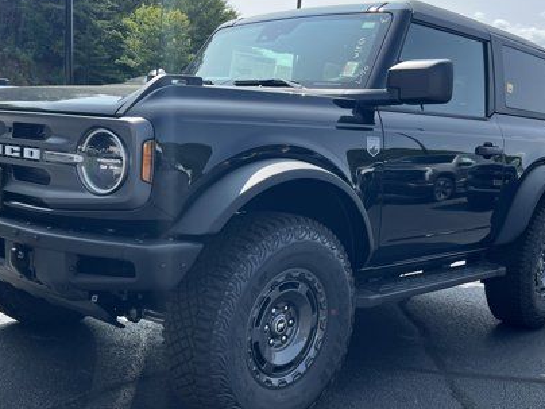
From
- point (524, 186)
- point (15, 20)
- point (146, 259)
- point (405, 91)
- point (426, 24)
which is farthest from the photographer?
point (15, 20)

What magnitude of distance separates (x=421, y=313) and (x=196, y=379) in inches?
117

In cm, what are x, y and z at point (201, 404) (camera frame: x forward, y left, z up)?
(257, 28, -78)

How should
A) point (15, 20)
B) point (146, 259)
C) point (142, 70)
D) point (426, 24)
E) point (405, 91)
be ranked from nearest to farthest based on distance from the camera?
point (146, 259)
point (405, 91)
point (426, 24)
point (142, 70)
point (15, 20)

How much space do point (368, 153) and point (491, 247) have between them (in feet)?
5.55

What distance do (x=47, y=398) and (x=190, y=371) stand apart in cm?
95

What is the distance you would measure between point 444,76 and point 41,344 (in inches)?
103

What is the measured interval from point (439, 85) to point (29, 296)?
8.23 feet

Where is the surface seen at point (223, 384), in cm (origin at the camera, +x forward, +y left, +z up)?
(254, 19, -69)

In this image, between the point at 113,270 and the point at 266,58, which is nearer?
the point at 113,270

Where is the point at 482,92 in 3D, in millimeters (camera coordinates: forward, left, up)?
(4332, -1366, 728)

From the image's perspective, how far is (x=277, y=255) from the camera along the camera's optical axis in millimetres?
2700

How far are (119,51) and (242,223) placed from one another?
1560 inches

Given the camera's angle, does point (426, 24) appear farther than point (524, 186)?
No

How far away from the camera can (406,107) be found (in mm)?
3591

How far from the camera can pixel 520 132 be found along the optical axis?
4.52 metres

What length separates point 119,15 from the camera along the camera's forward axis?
4207cm

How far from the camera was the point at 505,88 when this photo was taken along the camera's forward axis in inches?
180

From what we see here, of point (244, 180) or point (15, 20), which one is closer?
point (244, 180)

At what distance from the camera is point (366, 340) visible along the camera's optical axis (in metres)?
4.34

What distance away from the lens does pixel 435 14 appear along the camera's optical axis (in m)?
3.87

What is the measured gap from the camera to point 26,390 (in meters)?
3.15

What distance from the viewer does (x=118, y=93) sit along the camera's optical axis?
2.84m
